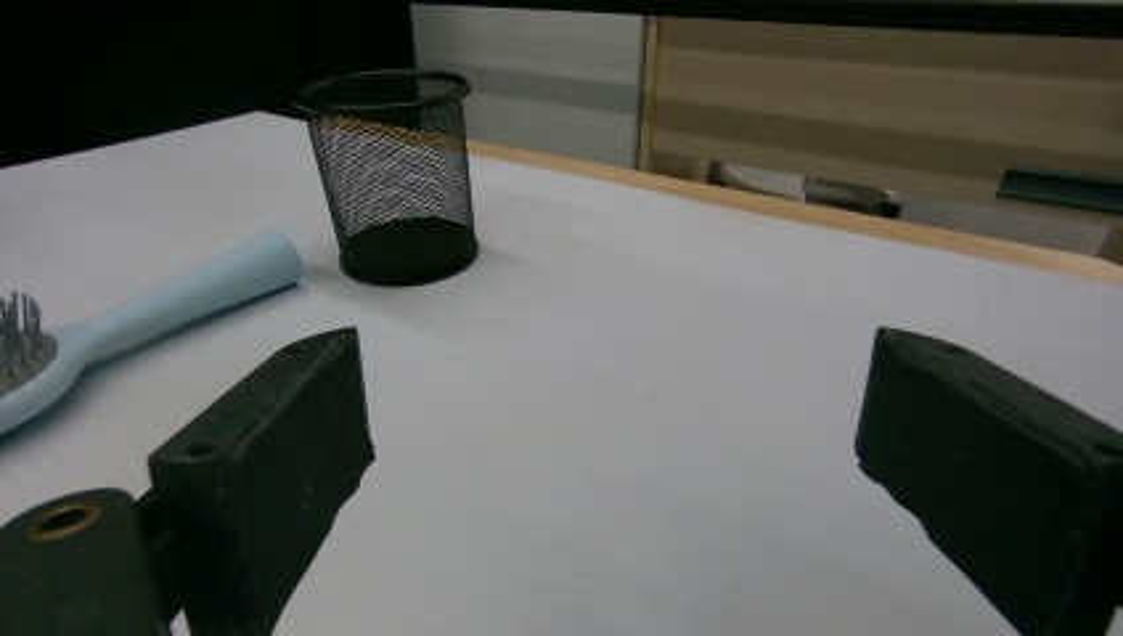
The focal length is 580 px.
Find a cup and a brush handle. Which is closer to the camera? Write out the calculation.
Cup: at (385, 112), depth ≈ 26.8 cm
Brush handle: at (258, 268), depth ≈ 29.9 cm
Comparison: 26.8 < 29.9
Closer: cup
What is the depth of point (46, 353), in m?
0.237
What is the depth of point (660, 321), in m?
0.289
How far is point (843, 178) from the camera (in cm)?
134.1
